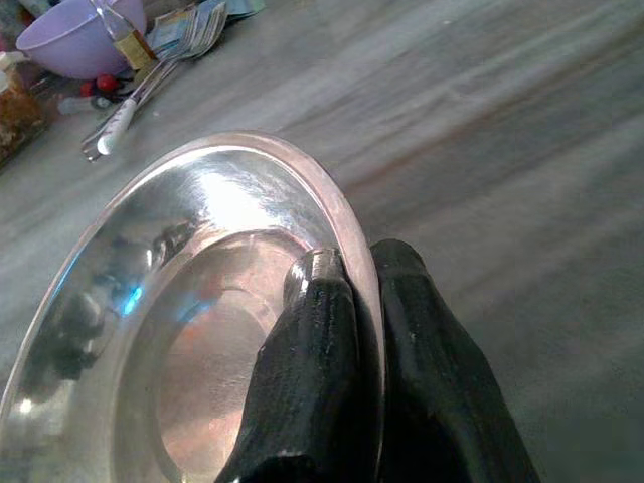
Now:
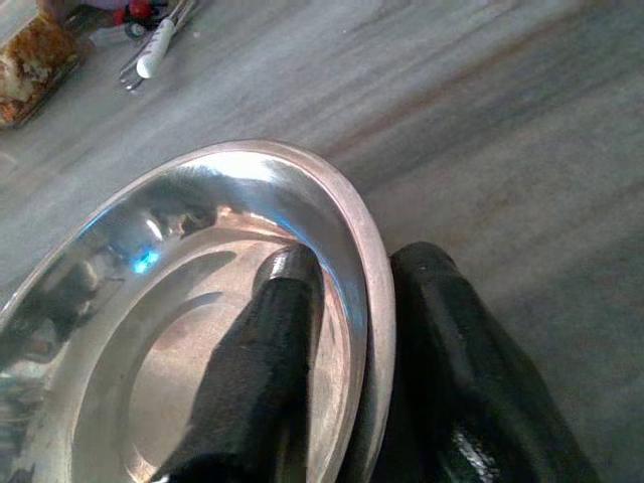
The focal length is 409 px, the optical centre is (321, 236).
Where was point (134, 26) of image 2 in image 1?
[100, 99]
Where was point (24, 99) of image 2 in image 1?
out of view
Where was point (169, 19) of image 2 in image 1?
[132, 98]
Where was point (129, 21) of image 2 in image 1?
[95, 94]
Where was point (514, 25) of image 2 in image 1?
[405, 138]
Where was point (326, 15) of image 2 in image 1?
[267, 109]
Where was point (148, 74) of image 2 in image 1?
[107, 151]
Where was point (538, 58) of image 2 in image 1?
[418, 168]
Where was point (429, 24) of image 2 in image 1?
[345, 128]
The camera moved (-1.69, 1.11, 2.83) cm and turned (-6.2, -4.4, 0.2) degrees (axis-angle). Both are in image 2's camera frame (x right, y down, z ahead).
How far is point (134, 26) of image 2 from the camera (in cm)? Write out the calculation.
Same point in image 1: (100, 99)
Lens distortion: small
With the camera's turn undone = (100, 99) rotated by (6.2, 4.4, -0.2) degrees = (130, 55)
Shift in y = 55 - 26 = 29 px
Pixels from centre = 55 - 236 = -181 px
Depth = (focal length * move down - pixels from centre * move ahead) / shift = (409 * 1.11 - (-181) * 2.83) / 29 = (453.99 - (-512.23)) / 29 = 966.22 / 29 = 33.3 cm
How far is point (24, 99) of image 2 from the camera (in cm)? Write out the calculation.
Same point in image 1: out of view, so can't triangulate
Estimated depth ≈ 36.3 cm
